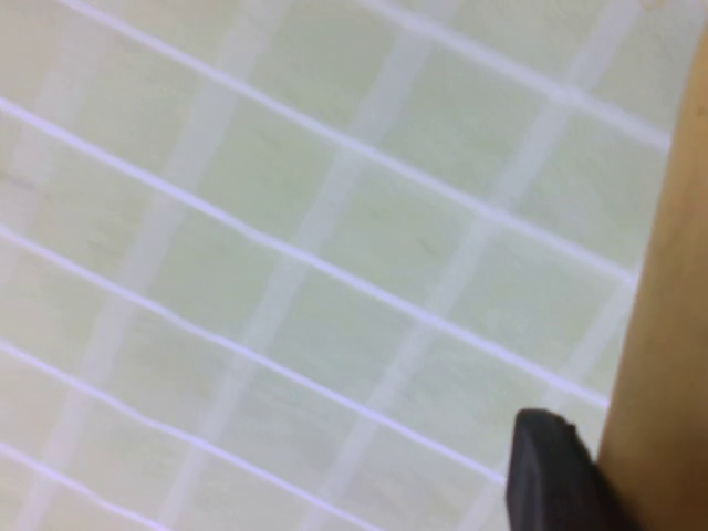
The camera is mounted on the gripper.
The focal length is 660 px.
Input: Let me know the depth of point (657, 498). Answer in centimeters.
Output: 9.0 centimeters
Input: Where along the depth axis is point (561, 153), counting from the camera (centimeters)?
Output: 19.6 centimeters
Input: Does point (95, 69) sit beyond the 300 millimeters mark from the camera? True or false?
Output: False
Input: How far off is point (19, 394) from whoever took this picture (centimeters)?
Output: 24.1 centimeters
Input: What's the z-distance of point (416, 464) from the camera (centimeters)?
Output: 22.7 centimeters
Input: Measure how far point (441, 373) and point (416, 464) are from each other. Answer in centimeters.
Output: 3.4 centimeters
